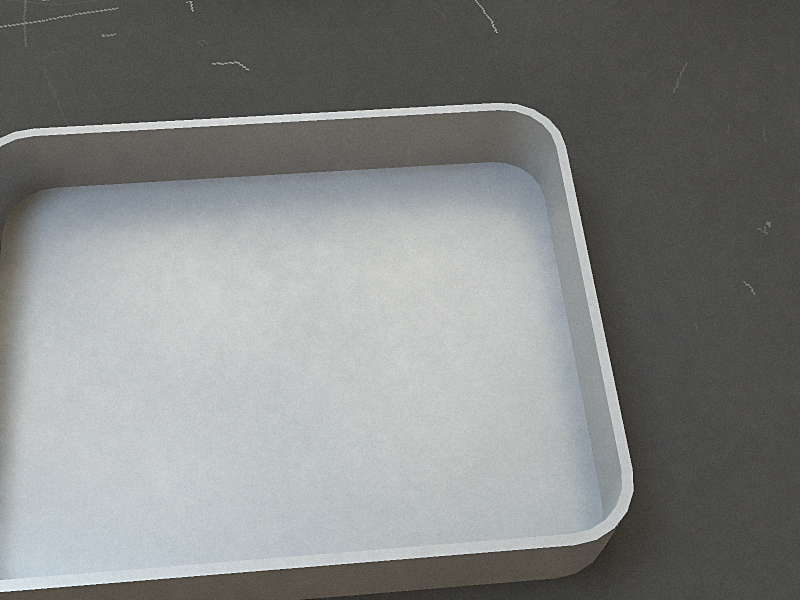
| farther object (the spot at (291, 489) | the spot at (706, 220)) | The spot at (706, 220) |
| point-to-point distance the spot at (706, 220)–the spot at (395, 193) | 8 cm |
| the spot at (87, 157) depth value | 25 cm |
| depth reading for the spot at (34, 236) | 25 cm |
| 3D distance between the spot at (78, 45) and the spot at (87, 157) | 5 cm |
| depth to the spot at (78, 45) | 28 cm |
